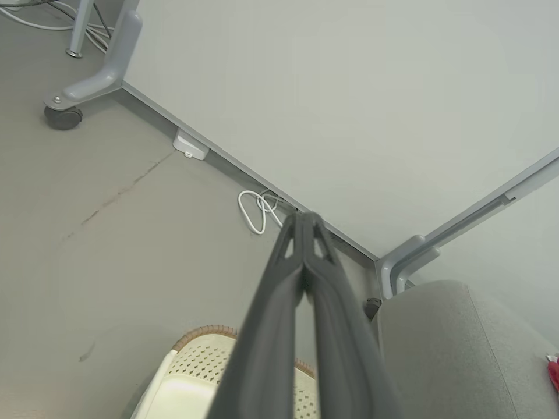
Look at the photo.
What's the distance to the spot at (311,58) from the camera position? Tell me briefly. Relative to the camera, the spot at (311,58) sits at a depth of 63 cm.
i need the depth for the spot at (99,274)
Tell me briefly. The spot at (99,274) lies at roughly 52 cm from the camera.
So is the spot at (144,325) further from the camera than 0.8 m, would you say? no
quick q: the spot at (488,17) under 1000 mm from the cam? yes
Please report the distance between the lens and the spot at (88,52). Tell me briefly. Relative to the camera, the spot at (88,52) sits at a depth of 87 cm.
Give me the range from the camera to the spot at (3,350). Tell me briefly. The range from the camera to the spot at (3,350) is 40 cm.
